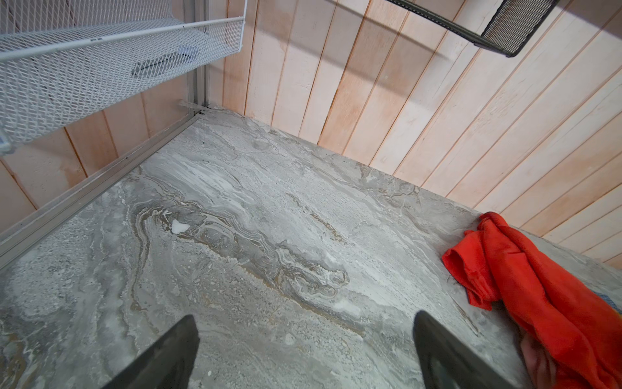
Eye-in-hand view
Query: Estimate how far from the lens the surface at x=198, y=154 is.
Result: 0.363 meters
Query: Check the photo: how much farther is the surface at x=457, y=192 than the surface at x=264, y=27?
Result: 0.123 meters
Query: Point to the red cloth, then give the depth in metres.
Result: x=538, y=286, 0.297 meters
